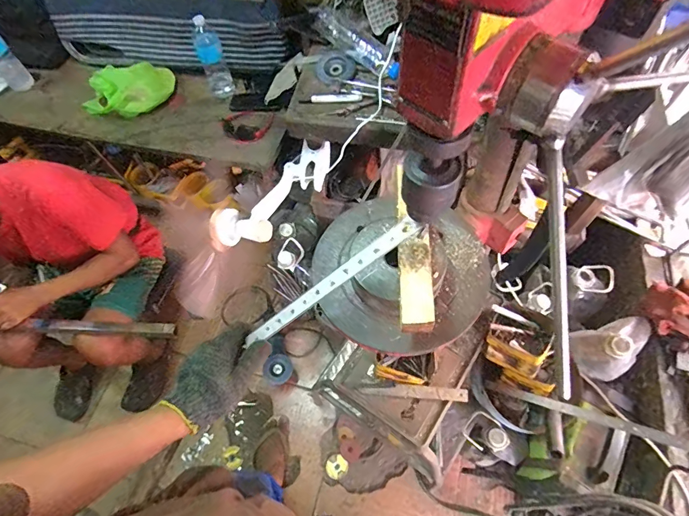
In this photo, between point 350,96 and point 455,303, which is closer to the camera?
point 455,303

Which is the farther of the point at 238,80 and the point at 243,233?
the point at 238,80

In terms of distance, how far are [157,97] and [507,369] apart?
1293mm

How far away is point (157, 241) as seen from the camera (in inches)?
49.66

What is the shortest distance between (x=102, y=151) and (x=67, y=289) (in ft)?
1.842

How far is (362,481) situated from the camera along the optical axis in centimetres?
123.6

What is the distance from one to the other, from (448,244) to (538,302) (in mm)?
619

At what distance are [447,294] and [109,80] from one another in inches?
49.44

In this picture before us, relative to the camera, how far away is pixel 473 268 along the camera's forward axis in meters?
0.575

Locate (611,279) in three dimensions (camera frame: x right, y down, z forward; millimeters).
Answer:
(659, 53, 1004)

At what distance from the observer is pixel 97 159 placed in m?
1.403

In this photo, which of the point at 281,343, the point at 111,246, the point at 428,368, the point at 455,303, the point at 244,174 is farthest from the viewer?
the point at 281,343

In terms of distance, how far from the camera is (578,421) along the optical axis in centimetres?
91.3

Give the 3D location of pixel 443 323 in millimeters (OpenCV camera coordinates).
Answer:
(130, 86, 537)

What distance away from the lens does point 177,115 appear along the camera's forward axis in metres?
1.318

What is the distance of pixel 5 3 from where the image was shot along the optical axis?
1.333 metres

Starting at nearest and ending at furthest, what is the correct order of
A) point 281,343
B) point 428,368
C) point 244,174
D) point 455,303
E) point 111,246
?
point 455,303
point 428,368
point 111,246
point 244,174
point 281,343

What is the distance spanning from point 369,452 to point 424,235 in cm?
99.5

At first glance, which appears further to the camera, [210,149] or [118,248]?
[210,149]

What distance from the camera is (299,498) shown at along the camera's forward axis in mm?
1221

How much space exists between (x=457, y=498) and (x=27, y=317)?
1.242 meters

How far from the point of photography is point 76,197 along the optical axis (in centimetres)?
103.8

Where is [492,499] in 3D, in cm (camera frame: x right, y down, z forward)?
(43.2, 70.6, 118.7)
